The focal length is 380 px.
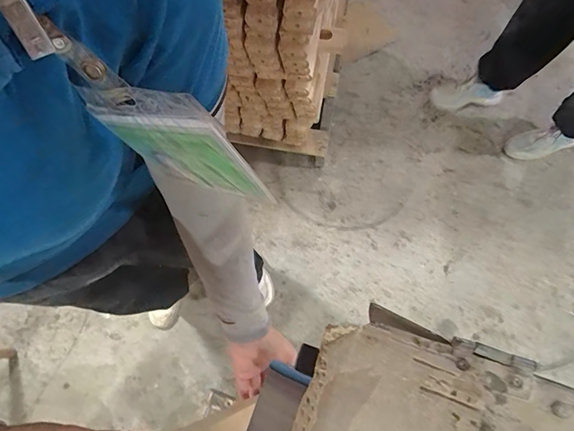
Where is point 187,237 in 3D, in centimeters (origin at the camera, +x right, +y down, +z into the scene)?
(-10.8, 2.4, 41.0)

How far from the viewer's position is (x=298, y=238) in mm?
1289

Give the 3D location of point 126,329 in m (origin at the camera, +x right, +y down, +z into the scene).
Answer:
(-0.522, 0.372, 1.228)

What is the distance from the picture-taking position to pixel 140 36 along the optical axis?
0.19 m

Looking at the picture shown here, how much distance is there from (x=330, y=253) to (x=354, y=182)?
282 mm

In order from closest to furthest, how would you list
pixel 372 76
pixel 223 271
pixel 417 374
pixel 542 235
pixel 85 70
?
1. pixel 85 70
2. pixel 417 374
3. pixel 223 271
4. pixel 542 235
5. pixel 372 76

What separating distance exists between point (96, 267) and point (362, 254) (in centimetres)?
99.3

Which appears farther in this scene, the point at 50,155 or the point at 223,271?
the point at 223,271

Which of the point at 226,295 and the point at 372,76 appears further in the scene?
the point at 372,76

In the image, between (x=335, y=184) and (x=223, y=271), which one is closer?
(x=223, y=271)

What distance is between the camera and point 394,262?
1.27 m

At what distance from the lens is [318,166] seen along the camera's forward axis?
1.36 m

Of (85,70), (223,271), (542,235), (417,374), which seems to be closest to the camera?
(85,70)

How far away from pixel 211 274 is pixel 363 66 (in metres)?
1.33

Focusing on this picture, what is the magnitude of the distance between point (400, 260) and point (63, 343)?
1145mm

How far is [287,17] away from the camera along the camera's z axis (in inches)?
29.66

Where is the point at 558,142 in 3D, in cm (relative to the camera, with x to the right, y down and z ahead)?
(97.1, -26.1, 134.9)

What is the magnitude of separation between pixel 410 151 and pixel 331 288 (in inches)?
23.32

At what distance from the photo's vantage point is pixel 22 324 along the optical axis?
125.6 centimetres

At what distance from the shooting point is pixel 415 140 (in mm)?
1413

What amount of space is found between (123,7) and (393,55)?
157.9 centimetres

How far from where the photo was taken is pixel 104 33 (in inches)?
7.17

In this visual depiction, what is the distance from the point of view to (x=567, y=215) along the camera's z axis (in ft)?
4.37
